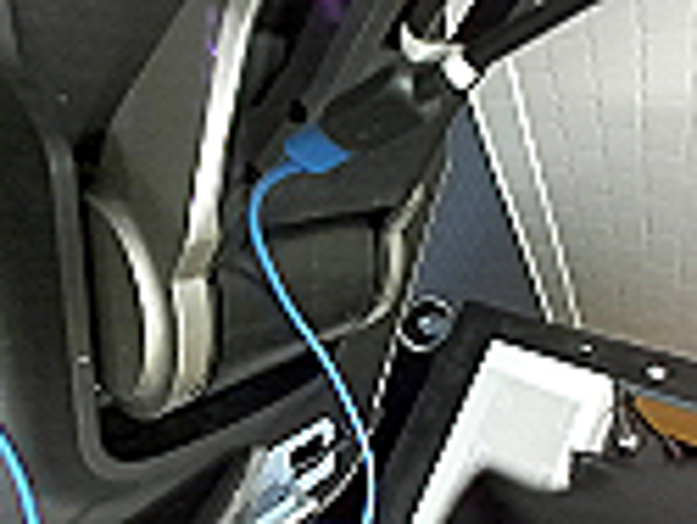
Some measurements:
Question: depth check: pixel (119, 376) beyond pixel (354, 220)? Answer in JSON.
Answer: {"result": false}

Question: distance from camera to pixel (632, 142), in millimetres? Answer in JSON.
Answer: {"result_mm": 1139}

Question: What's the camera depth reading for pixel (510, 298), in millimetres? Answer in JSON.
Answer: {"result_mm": 1784}

